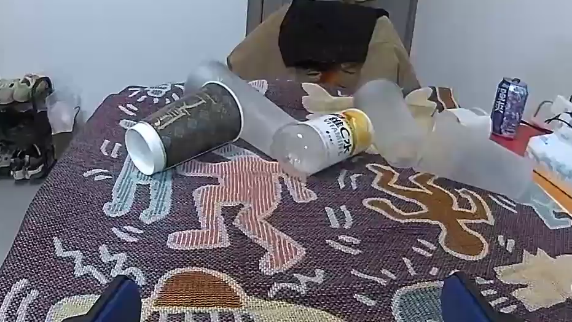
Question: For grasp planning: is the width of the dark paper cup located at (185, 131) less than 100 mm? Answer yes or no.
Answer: Yes

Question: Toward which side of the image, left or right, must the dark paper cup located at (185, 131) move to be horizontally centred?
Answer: right

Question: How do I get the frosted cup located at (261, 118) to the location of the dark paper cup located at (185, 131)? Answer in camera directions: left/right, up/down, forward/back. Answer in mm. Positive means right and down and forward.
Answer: -84, 22, -64

